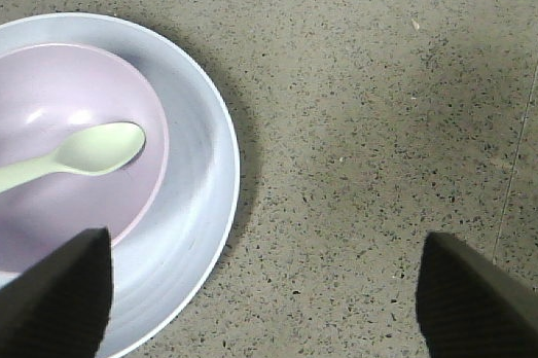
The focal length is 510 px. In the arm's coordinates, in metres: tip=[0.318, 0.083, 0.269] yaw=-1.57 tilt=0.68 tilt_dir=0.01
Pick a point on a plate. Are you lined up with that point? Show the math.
Plate: at (166, 258)
Going straight down, the gripper lands at: (265, 289)
Offset right in the image ≈ -0.061 m
Offset up in the image ≈ 0.017 m
Image right, in the arm's axes = (cos(yaw), sin(yaw)) = (cos(-1.57), sin(-1.57)) = (0.001, -1.000)
Image up, in the arm's axes = (-sin(yaw), cos(yaw)) = (1.000, 0.001)
Move = offset right × image right + offset up × image up = -0.061 × (0.001, -1.000) + 0.017 × (1.000, 0.001) = (0.017, 0.061) m
New position = tip + move = (0.318, 0.083) + (0.017, 0.061) = (0.335, 0.144) m
Distance to move = √(0.017² + 0.061²) = 0.063 m
Lined up (within 0.02 m)? 0.063 ≥ 0.02, so no
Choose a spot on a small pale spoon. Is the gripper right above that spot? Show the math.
Small pale spoon: at (96, 150)
Going straight down, the gripper lands at: (265, 289)
Offset right in the image ≈ -0.107 m
Offset up in the image ≈ 0.081 m
Image right, in the arm's axes = (cos(yaw), sin(yaw)) = (cos(-1.57), sin(-1.57)) = (0.001, -1.000)
Image up, in the arm's axes = (-sin(yaw), cos(yaw)) = (1.000, 0.001)
Move = offset right × image right + offset up × image up = -0.107 × (0.001, -1.000) + 0.081 × (1.000, 0.001) = (0.081, 0.107) m
New position = tip + move = (0.318, 0.083) + (0.081, 0.107) = (0.399, 0.190) m
Distance to move = √(0.081² + 0.107²) = 0.134 m
Lined up (within 0.02 m)? 0.134 ≥ 0.02, so no
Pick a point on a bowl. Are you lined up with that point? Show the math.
Bowl: at (6, 114)
Going straight down, the gripper lands at: (265, 289)
Offset right in the image ≈ -0.168 m
Offset up in the image ≈ 0.106 m
Image right, in the arm's axes = (cos(yaw), sin(yaw)) = (cos(-1.57), sin(-1.57)) = (0.001, -1.000)
Image up, in the arm's axes = (-sin(yaw), cos(yaw)) = (1.000, 0.001)
Move = offset right × image right + offset up × image up = -0.168 × (0.001, -1.000) + 0.106 × (1.000, 0.001) = (0.106, 0.168) m
New position = tip + move = (0.318, 0.083) + (0.106, 0.168) = (0.424, 0.251) m
Distance to move = √(0.106² + 0.168²) = 0.199 m
Lined up (within 0.02 m)? 0.199 ≥ 0.02, so no
